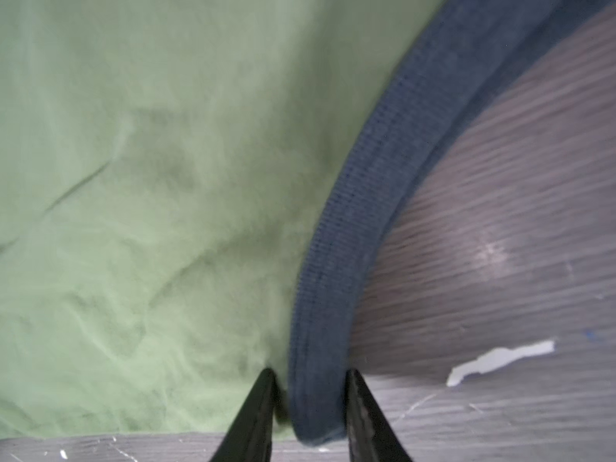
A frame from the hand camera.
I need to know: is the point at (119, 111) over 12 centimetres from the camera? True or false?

false

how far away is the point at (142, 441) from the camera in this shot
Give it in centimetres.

16.7 centimetres or so.

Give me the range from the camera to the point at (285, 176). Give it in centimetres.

7.7 centimetres or so.

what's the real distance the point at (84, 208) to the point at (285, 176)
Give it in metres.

About 0.078 metres.

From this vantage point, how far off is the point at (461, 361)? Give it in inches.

The point at (461, 361) sits about 3.4 inches away.

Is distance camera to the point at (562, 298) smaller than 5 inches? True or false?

true

